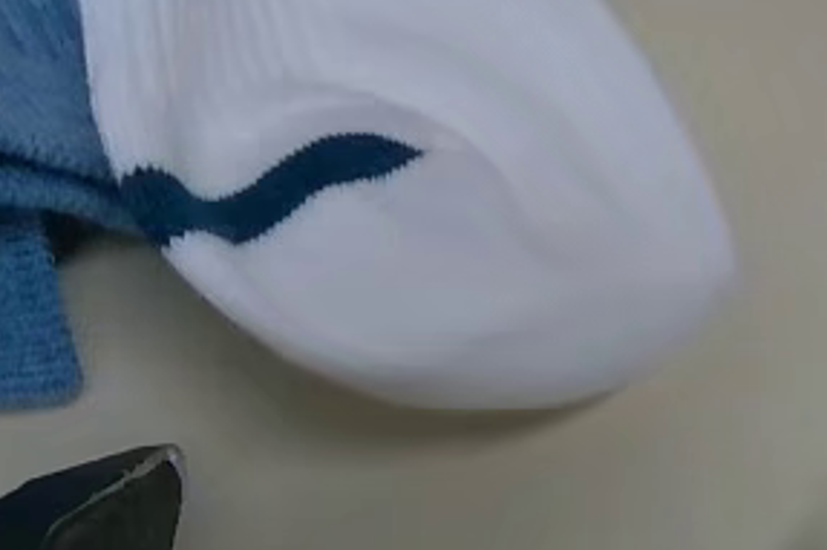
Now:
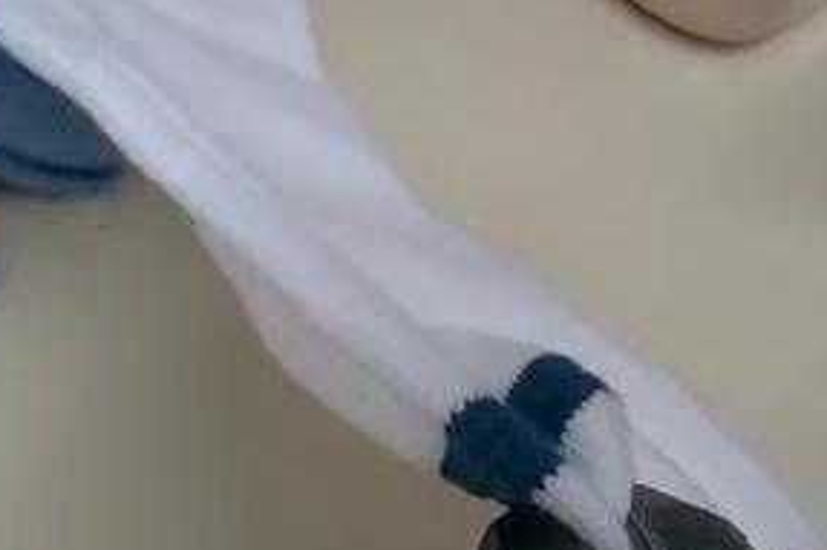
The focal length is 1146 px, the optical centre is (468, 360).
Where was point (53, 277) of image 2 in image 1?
[173, 369]
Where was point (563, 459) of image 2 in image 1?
moved
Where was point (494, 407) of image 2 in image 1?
on the gripper
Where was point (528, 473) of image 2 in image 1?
on the gripper
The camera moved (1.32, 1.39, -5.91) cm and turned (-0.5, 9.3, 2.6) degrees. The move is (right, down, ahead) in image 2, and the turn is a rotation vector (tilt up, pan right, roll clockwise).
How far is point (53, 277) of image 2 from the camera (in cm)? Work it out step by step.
In image 1: (173, 369)
Lens distortion: small
With the camera's turn undone = (173, 369) rotated by (0.5, -9.3, -2.6) degrees = (-35, 378)
Parallax in y = 378 − 277 = 101 px
Pixels from centre = 378 − 360 = 18 px
Depth = (focal length × move down − pixels from centre × move ahead) / parallax = (1146 × 1.39 − 18 × (-5.91)) / 101 = (1592.94 − (-106.38)) / 101 = 1699.32 / 101 = 16.8 cm
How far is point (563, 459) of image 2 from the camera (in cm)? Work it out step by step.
In image 1: it moved, so can't triangulate
Depth by eye ≈ 8.1 cm
